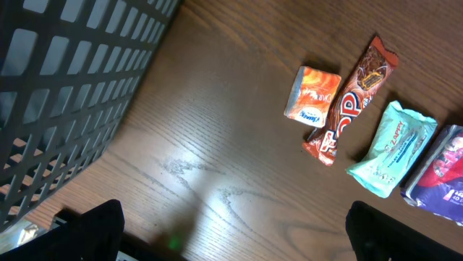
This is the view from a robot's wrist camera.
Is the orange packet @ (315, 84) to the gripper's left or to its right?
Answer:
right
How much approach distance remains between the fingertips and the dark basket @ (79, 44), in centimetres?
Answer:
approx. 10.4 centimetres
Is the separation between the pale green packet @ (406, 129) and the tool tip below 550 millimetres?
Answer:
yep
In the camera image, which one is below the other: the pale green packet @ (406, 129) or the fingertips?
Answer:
the fingertips
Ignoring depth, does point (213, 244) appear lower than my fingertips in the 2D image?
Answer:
yep
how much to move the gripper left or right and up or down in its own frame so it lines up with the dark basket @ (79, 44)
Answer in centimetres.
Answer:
10.8 centimetres to the left and 5.4 centimetres up
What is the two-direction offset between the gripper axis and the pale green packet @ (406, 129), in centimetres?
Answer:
22.9 centimetres to the right and 6.2 centimetres down
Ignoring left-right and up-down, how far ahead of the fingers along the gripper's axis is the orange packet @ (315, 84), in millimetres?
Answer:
approx. 234 millimetres
